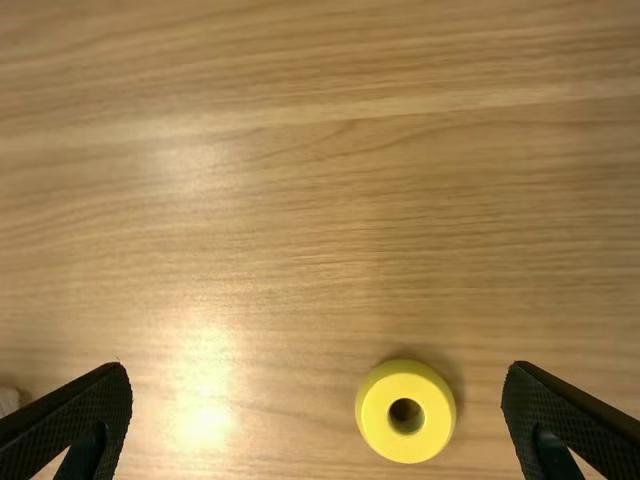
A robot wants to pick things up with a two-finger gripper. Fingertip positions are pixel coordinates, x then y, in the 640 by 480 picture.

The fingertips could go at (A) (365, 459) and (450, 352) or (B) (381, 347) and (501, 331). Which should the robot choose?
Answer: A

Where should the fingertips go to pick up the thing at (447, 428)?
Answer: [[336, 413], [472, 391]]

